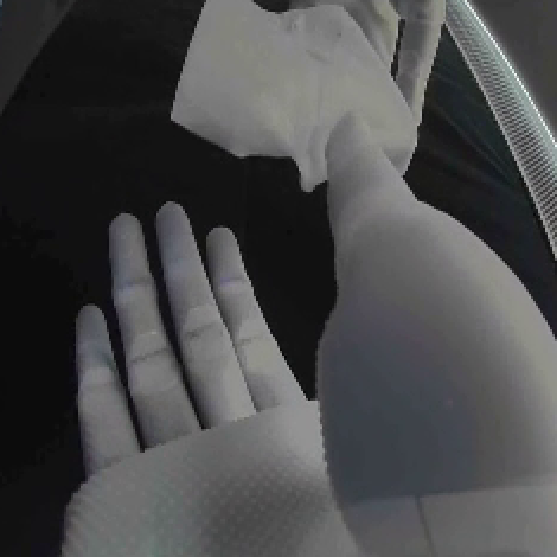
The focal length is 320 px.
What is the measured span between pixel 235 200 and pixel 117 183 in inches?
10.85

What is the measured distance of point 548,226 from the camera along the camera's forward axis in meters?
1.194

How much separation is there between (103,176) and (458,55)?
209.2cm

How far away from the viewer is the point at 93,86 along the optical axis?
71.2 cm

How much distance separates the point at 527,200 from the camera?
128.5 centimetres

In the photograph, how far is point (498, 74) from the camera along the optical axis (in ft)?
4.719

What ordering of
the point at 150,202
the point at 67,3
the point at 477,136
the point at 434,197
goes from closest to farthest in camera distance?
the point at 67,3, the point at 150,202, the point at 434,197, the point at 477,136

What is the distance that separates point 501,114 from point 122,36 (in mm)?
1879

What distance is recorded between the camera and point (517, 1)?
123.7 centimetres

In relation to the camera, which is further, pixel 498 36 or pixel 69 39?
pixel 498 36

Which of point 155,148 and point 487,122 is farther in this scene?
point 487,122

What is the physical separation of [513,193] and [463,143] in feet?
1.115

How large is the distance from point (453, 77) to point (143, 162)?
1684 mm

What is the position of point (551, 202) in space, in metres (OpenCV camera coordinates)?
(1.327, -0.290, 1.174)

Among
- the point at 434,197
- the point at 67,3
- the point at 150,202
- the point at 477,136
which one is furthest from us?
the point at 477,136

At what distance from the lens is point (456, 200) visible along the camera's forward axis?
106.6 cm

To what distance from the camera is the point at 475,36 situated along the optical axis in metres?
1.581

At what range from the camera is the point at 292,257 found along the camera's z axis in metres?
0.747

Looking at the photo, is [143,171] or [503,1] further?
[503,1]

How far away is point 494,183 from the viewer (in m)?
1.216

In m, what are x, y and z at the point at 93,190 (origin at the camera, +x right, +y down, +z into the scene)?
(-0.408, -0.147, 0.634)

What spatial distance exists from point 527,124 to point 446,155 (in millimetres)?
691

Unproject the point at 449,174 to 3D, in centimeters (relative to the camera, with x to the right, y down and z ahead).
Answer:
(66.9, -33.0, 111.1)
